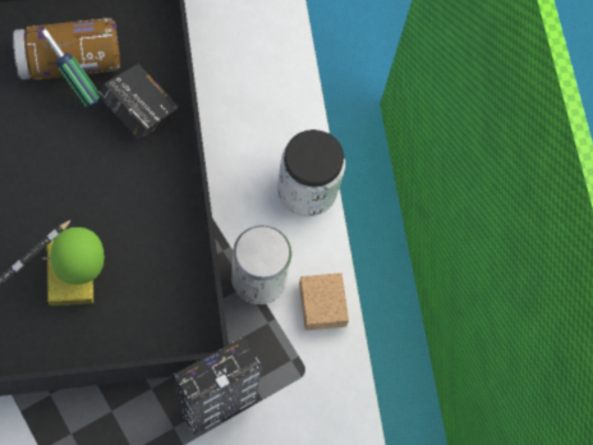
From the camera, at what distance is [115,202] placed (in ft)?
4.895

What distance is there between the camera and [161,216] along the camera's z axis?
1489 millimetres

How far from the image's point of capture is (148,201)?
1.496 m

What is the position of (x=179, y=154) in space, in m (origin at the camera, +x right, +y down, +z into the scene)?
(-0.164, -0.096, 1.525)

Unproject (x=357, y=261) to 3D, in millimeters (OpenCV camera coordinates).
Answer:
(125, 81, 2290)

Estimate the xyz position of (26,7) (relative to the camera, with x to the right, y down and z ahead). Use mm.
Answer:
(-400, -320, 1595)

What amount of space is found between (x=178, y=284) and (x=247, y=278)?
0.134 m

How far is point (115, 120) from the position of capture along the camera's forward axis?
1.537m

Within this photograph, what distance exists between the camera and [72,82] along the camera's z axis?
1.487 metres

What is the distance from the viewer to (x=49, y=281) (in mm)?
1414

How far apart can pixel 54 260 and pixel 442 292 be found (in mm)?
911

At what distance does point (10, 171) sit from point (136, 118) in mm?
195

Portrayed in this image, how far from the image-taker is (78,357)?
140.9 cm

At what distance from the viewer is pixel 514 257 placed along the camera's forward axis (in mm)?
1626

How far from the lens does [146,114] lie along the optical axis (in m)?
1.487
